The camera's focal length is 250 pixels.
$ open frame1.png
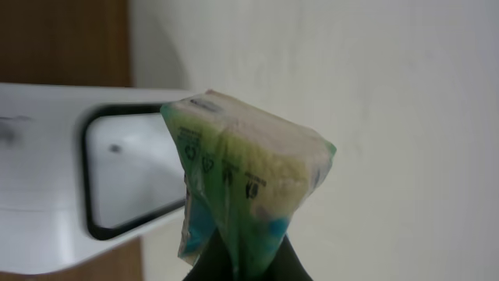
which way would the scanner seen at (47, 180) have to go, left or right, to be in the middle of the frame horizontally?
right
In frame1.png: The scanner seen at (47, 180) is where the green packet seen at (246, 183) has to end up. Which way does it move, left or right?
left
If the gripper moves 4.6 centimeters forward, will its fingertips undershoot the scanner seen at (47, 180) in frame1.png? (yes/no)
no
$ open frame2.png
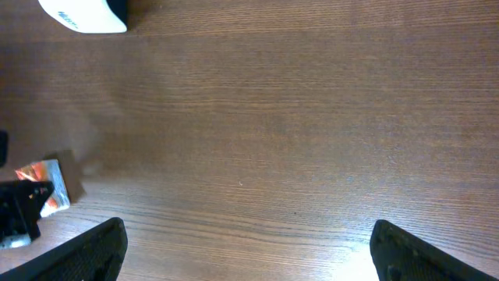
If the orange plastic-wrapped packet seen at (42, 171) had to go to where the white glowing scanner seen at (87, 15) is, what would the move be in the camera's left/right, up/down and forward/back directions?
right by 9.8 centimeters, up by 19.8 centimeters, back by 5.1 centimeters
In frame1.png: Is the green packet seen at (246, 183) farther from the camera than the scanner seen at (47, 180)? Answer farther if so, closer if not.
closer
